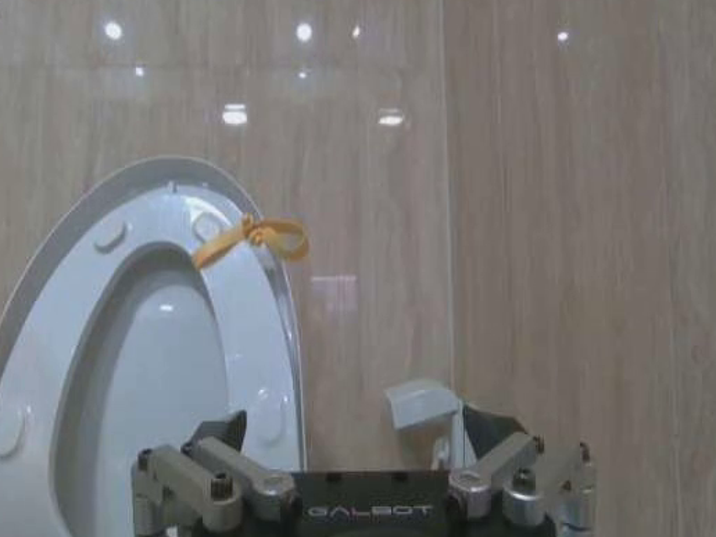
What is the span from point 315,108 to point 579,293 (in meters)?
0.622

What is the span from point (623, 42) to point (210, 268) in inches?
19.63

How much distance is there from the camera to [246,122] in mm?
930

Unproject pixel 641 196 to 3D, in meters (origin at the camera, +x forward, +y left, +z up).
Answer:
(0.411, -0.255, 0.049)

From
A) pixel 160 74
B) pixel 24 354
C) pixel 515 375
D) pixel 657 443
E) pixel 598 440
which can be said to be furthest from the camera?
pixel 160 74

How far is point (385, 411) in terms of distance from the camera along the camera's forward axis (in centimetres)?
90.7

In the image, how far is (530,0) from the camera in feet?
2.018

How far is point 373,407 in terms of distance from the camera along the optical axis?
35.67 inches

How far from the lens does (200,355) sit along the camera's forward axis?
0.592 meters

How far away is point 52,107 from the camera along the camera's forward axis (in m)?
0.884

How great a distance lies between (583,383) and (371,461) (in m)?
0.494

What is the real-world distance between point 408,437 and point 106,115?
0.790 m

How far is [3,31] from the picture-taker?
0.888 metres

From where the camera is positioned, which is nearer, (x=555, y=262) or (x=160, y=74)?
(x=555, y=262)

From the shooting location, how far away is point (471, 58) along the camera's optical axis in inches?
32.70

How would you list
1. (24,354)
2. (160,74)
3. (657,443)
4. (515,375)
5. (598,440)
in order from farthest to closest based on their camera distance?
(160,74) > (515,375) > (24,354) > (598,440) > (657,443)

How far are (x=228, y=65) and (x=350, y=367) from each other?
1.756 feet

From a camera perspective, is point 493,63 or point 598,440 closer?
point 598,440

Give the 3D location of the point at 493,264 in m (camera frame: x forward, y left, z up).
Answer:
(0.732, -0.218, 0.005)

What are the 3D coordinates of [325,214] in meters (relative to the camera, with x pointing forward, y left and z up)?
(0.933, 0.069, 0.085)

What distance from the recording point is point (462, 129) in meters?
0.873

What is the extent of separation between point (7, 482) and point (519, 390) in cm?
65.0

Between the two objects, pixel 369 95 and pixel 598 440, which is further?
pixel 369 95
